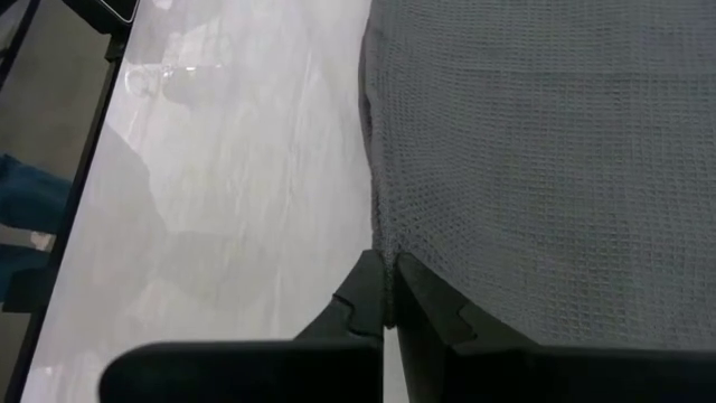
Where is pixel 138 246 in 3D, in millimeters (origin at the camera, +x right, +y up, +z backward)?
(-134, -26, -219)

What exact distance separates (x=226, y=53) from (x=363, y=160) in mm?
136

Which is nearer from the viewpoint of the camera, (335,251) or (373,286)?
(373,286)

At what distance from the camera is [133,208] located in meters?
0.228

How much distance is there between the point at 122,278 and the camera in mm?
214

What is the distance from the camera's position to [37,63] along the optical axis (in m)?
1.588

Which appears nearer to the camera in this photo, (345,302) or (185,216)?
(345,302)

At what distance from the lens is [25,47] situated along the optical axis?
1.645 meters

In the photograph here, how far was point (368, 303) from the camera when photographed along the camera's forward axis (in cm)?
7.1

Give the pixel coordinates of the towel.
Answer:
(549,168)

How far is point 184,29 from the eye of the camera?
0.272 m

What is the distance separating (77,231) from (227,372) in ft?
0.845

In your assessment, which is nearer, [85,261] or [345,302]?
[345,302]

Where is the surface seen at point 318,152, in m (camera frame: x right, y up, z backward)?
(-0.024, 0.030, -0.217)

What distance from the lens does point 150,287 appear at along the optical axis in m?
0.209

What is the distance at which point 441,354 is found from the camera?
6.3cm

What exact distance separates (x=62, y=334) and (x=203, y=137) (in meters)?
0.142

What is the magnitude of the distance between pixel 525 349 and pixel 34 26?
241.1 cm
